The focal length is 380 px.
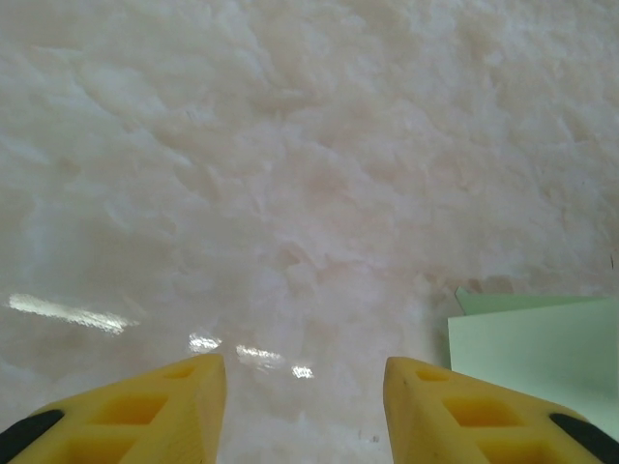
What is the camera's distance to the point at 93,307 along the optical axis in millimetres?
177

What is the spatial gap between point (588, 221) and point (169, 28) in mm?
349

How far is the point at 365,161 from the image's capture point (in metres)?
0.249

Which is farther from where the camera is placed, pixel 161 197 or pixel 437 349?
pixel 437 349

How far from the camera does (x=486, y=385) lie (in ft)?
0.244

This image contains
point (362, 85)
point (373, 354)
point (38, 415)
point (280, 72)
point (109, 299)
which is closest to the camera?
point (38, 415)

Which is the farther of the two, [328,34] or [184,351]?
[328,34]

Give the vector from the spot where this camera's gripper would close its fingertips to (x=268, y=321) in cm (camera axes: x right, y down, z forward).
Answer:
(-1.9, 1.2, 11.0)

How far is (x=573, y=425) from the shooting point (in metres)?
0.060

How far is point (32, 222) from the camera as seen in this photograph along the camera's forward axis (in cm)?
17.7

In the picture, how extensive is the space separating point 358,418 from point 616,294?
0.249m

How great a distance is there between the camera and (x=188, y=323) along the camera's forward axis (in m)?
0.190

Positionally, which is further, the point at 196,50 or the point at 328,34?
the point at 328,34

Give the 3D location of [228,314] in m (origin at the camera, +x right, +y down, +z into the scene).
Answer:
(-0.039, 0.041, 0.197)

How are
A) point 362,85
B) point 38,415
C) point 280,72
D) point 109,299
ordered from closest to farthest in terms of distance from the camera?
point 38,415 → point 109,299 → point 280,72 → point 362,85

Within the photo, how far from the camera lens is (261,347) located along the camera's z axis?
0.199 m

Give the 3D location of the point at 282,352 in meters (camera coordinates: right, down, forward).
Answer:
(-0.011, 0.062, 0.202)

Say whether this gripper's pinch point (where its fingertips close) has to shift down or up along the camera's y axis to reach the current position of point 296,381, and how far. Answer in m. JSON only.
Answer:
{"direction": "down", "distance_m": 0.043}

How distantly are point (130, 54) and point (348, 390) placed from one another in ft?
0.734

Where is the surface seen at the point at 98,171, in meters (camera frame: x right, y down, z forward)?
(-0.104, -0.032, 0.192)

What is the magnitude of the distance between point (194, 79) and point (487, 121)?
225 mm

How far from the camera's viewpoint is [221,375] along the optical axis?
3.60 inches

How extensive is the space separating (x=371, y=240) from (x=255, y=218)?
7.4 cm

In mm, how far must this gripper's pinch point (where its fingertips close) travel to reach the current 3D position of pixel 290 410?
117

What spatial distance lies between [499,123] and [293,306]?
9.05 inches

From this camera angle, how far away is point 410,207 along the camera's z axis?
0.831 feet

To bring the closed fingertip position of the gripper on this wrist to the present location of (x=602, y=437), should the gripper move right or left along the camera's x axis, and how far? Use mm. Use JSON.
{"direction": "right", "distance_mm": 45}
